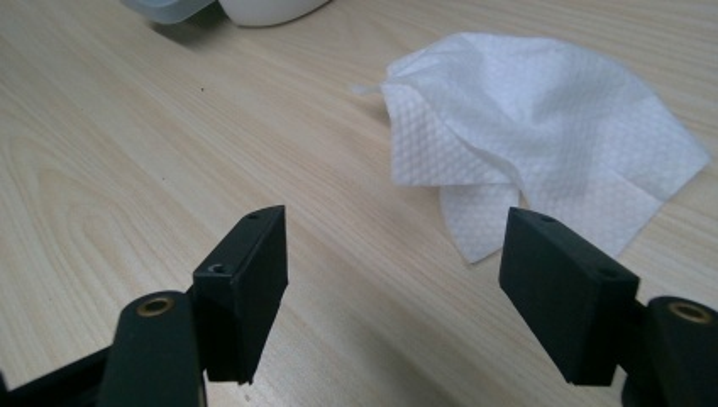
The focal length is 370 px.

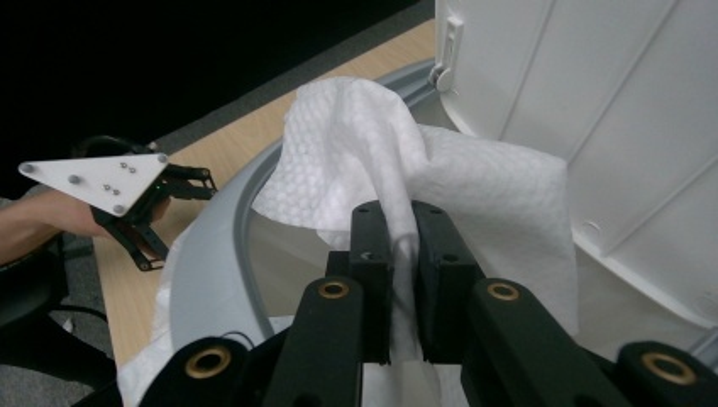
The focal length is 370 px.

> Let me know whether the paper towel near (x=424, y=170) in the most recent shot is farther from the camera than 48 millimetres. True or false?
true
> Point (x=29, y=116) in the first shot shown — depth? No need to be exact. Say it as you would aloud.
two hundred twenty-six millimetres
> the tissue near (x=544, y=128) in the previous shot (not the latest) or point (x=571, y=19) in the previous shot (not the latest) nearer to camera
the tissue near (x=544, y=128) in the previous shot (not the latest)
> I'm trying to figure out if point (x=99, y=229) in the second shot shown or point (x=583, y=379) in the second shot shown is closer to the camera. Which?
point (x=583, y=379) in the second shot shown
